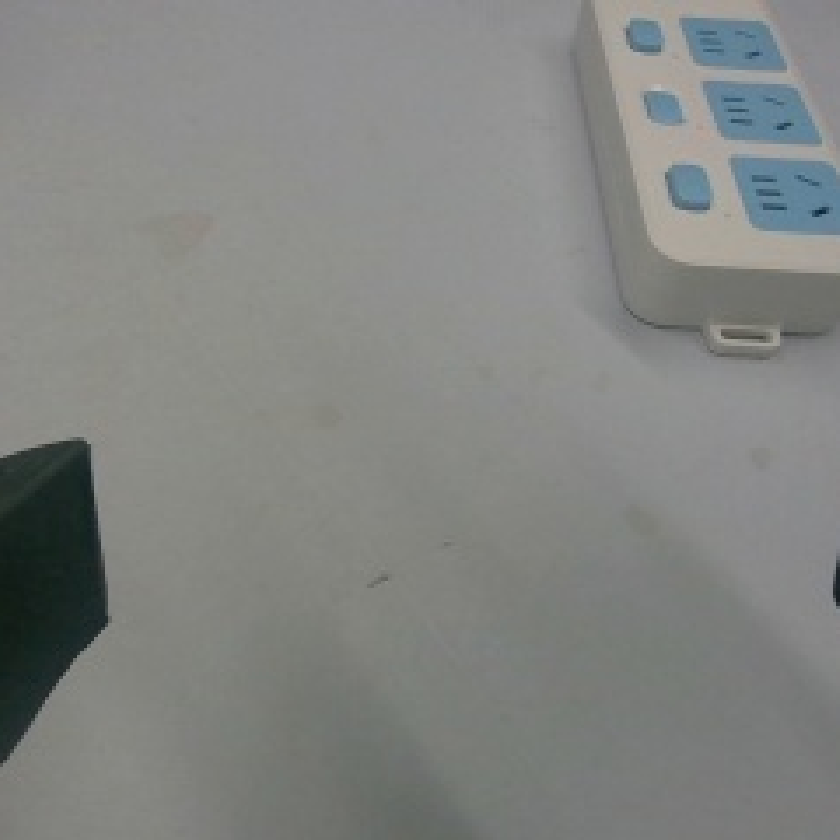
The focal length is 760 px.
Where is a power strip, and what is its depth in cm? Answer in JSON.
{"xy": [750, 253], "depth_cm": 21.6}
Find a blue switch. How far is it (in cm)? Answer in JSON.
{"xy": [687, 183], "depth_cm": 22.8}
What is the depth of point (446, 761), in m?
0.163
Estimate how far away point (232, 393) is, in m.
0.214
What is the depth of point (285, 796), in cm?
15.7
